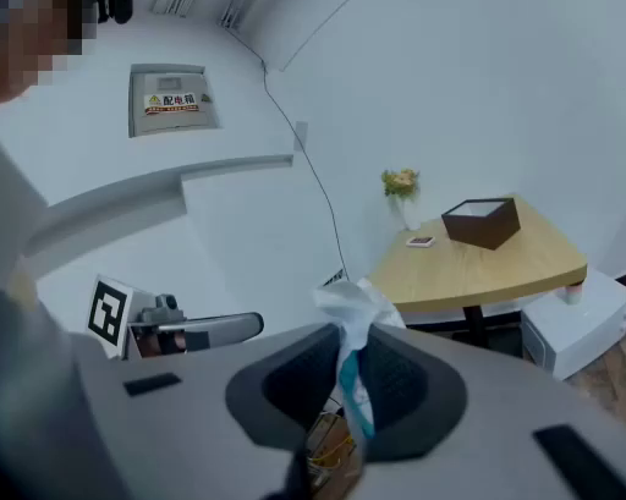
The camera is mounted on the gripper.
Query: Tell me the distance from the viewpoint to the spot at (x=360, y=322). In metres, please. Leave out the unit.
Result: 0.101
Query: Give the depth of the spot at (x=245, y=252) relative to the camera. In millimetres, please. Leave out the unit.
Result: 886
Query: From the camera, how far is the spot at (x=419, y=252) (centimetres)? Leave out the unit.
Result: 58.2
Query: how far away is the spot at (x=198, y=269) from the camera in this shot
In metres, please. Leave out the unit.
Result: 0.758
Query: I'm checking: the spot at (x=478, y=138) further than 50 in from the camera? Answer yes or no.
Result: no
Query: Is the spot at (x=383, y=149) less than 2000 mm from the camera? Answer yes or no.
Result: yes
